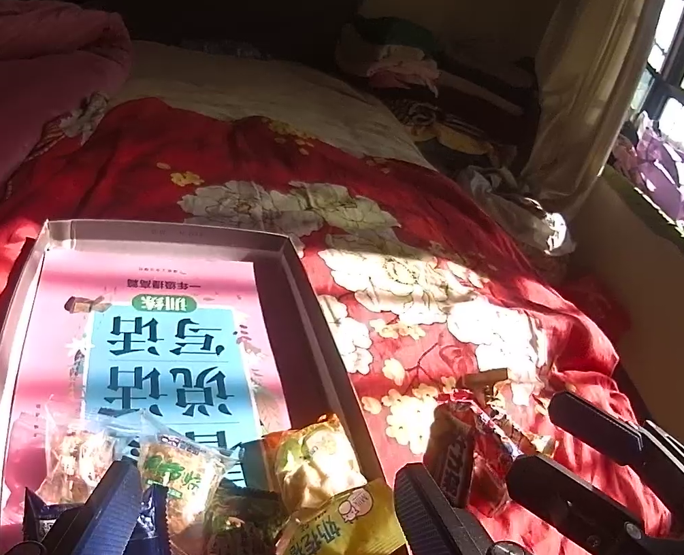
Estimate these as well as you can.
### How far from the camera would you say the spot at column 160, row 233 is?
345 millimetres.

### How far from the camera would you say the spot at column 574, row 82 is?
1601 millimetres.

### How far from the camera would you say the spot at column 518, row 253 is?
701 millimetres.

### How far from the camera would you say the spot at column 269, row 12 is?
1744 millimetres.

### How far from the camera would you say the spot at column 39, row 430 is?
188 millimetres.

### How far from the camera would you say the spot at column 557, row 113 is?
1674 millimetres.

